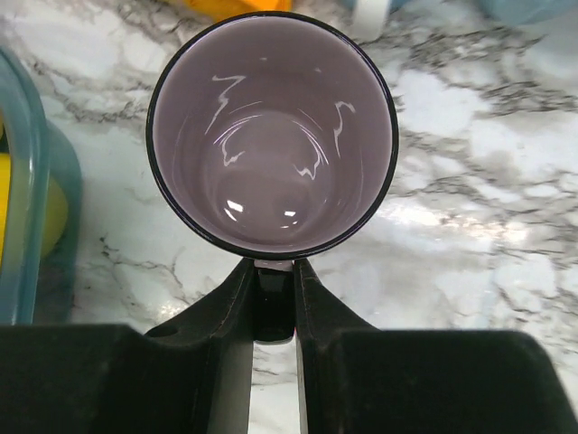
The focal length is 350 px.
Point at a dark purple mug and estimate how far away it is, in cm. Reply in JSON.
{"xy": [272, 122], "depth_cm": 15.0}
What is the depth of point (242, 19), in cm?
11.9
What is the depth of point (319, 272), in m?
0.241
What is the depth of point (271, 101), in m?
0.147
